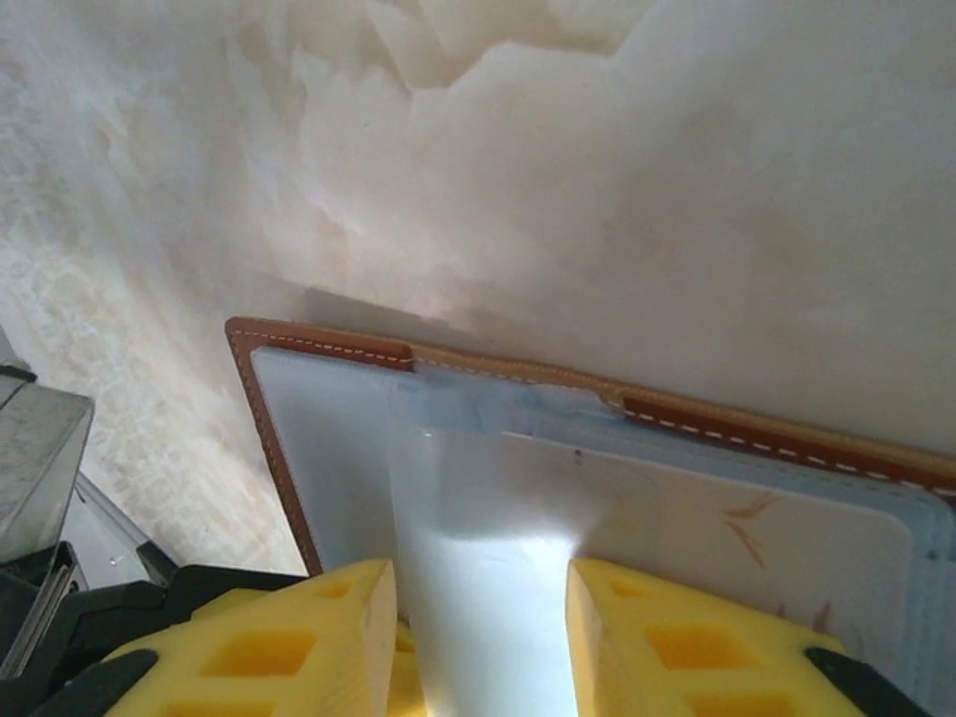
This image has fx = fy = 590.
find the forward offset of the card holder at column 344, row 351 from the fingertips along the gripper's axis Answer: 4.3 centimetres ahead.
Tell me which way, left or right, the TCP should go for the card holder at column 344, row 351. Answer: Left, I think.
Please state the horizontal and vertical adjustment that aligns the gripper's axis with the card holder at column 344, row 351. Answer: It's 2.8 centimetres left and 2.2 centimetres up.
